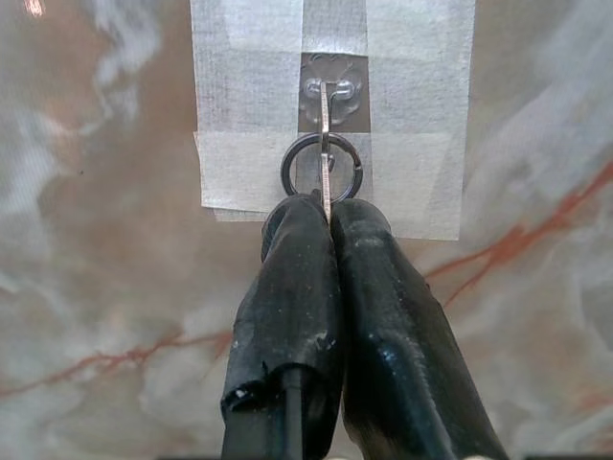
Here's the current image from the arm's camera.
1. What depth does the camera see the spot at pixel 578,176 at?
15.2 cm
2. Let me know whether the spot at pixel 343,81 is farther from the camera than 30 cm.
No
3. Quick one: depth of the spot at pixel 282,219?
9.1 cm
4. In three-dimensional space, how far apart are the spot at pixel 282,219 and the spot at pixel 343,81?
6.4 cm
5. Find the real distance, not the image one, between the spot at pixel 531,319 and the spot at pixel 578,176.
7.3 cm
